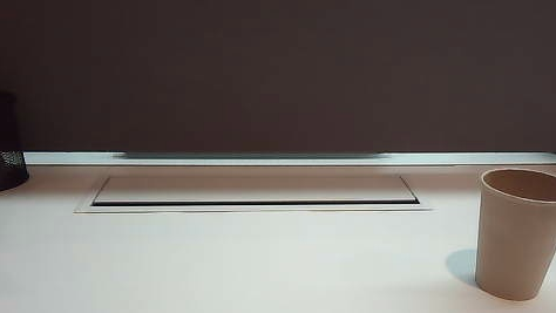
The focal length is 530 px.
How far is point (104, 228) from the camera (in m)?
0.541
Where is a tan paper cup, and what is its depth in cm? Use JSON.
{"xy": [526, 204], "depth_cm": 39.9}
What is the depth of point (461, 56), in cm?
66.2
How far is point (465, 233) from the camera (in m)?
0.558
